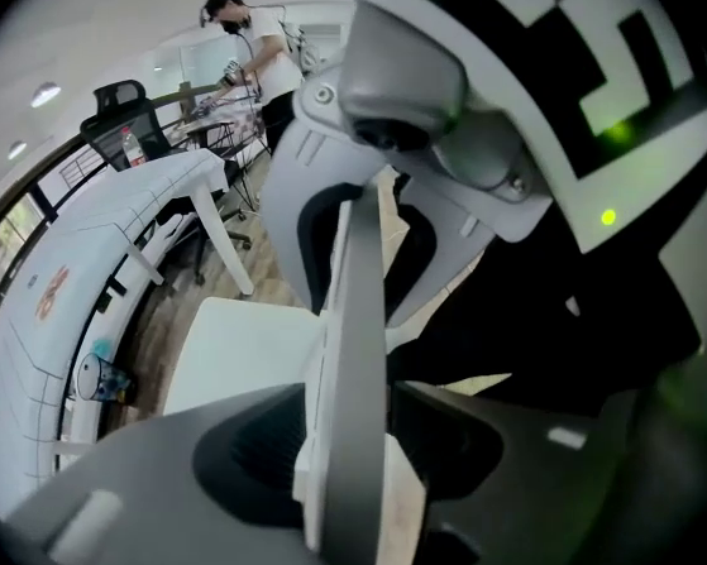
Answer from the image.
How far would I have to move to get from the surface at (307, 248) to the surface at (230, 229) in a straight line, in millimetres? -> approx 1484 millimetres
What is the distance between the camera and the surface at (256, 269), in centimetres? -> Maybe 105.5 centimetres.
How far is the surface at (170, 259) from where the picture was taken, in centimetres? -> It's 99.6 centimetres away.
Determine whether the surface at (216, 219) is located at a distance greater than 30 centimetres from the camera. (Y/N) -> Y
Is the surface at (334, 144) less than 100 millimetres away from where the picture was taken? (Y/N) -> Y
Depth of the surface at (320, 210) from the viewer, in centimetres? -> It's roughly 9.0 centimetres from the lens.
